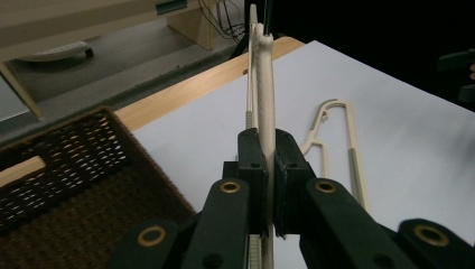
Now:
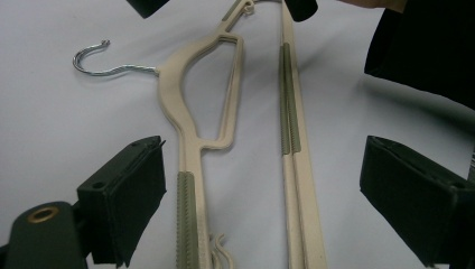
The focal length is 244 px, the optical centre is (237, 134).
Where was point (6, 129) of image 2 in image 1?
hidden
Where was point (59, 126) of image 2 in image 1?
hidden
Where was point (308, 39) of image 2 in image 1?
[366, 143]
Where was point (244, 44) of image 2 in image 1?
[327, 149]
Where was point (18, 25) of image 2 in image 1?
[197, 134]
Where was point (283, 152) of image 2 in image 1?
hidden
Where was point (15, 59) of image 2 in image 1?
[204, 160]
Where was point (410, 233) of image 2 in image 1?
on the gripper
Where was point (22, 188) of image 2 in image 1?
hidden
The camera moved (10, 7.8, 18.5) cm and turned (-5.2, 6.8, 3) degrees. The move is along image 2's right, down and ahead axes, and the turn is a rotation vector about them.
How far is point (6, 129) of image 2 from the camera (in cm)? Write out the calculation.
In image 1: hidden, so can't triangulate
Depth by eye ≈ 17.4 cm
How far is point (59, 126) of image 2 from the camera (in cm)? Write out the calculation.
In image 1: hidden, so can't triangulate
Depth by eye ≈ 18.1 cm
